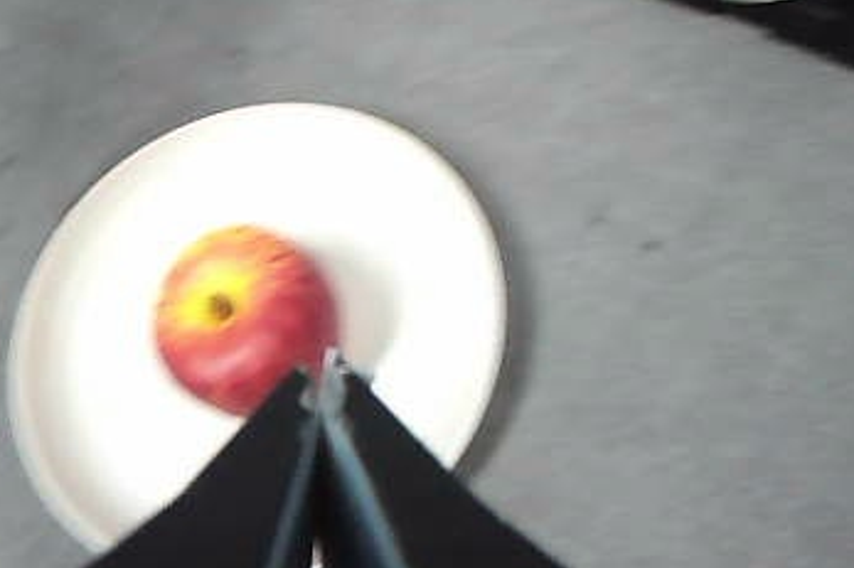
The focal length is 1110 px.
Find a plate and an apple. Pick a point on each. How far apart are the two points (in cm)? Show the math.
Plate: pixel (114, 438), depth: about 45.9 cm
Apple: pixel (247, 311), depth: about 40.8 cm
Offset across the image: about 8.3 cm
Depth offset = 45.9 - 40.8 = 5.1 cm
Total distance = sqrt(offset across the image^2 + depth offset^2) = sqrt(8.3^2 + 5.1^2) = 9.7 cm
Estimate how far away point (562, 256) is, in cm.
46.4
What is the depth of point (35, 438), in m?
0.450
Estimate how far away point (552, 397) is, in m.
0.439
